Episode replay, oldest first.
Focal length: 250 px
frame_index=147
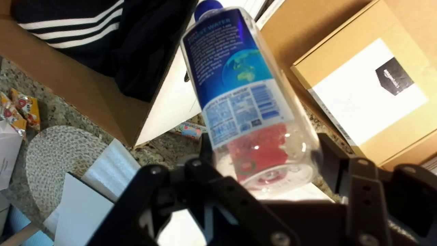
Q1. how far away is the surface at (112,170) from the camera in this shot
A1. 553 mm.

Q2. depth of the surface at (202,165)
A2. 121 mm.

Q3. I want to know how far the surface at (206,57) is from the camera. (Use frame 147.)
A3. 163 mm.

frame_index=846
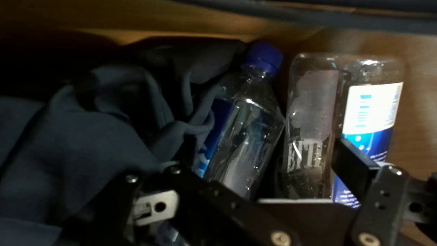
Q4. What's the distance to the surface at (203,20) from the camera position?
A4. 150 mm.

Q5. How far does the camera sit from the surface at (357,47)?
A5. 192 mm.

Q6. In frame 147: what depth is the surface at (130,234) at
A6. 80 mm.

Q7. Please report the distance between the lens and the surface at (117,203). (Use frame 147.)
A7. 94 mm.

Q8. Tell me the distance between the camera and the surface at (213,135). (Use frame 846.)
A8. 165 mm.

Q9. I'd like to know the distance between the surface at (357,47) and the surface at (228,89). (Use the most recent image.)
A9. 105 mm.

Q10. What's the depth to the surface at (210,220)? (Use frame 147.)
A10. 102 mm.

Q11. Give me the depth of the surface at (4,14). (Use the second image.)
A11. 105 mm.

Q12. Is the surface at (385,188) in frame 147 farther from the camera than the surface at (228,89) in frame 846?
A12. No.

